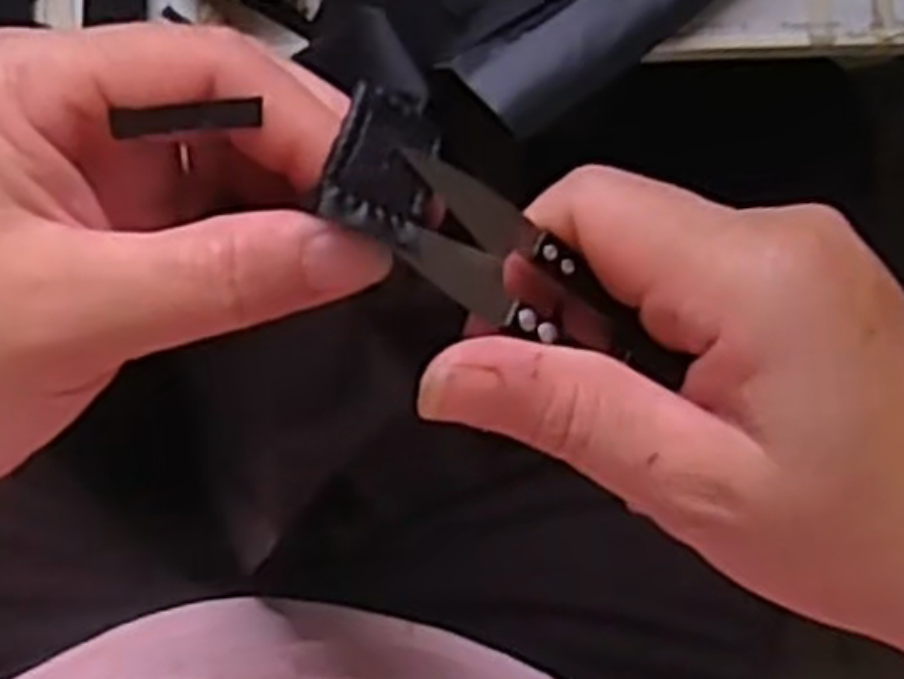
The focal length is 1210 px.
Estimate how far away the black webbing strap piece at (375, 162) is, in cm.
22.0
